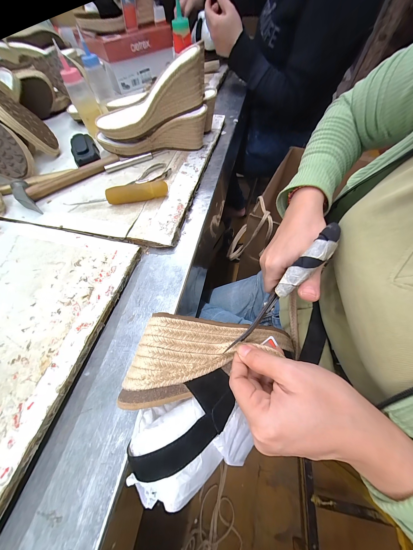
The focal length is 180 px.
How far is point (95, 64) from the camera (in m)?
0.415
